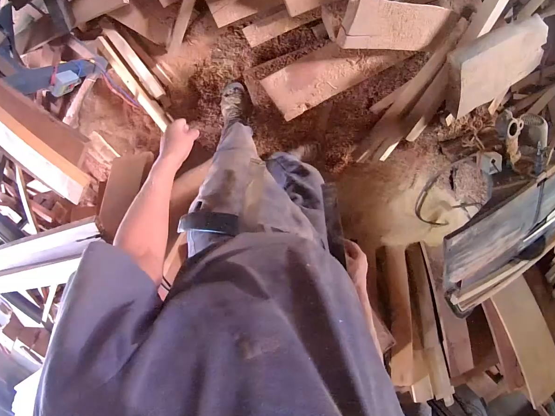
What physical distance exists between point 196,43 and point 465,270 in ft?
4.73

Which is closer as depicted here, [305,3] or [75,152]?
[75,152]

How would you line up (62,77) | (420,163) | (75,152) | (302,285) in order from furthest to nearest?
(420,163)
(62,77)
(75,152)
(302,285)

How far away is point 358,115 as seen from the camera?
129.8cm

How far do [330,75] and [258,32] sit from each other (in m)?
0.36

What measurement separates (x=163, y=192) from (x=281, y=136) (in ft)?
3.15

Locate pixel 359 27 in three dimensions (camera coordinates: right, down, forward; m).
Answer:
(0.258, -0.541, 0.725)

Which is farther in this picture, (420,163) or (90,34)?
(420,163)

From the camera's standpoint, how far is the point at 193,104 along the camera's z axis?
1178 mm

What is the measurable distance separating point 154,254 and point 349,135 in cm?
116.1

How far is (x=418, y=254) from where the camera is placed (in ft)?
4.63

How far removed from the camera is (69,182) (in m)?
0.47

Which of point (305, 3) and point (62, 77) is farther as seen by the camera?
point (305, 3)

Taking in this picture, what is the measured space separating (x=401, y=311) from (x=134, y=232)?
4.524ft

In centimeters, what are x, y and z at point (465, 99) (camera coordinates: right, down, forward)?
(75.3, -40.7, 90.7)

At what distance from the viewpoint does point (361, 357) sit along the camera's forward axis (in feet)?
0.93

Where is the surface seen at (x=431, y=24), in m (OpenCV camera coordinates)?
(0.593, -0.667, 0.803)

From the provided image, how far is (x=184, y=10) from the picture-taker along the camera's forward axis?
0.85 meters

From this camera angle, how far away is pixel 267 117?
4.072ft

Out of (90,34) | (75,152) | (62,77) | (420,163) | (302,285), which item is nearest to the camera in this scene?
(302,285)

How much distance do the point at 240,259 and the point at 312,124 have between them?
1093 millimetres

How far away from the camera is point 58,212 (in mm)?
1392

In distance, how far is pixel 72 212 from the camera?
4.426ft
